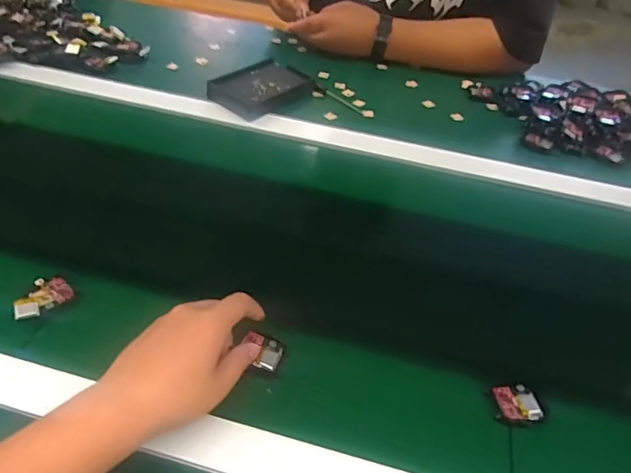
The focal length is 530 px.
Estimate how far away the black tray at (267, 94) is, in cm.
76.1
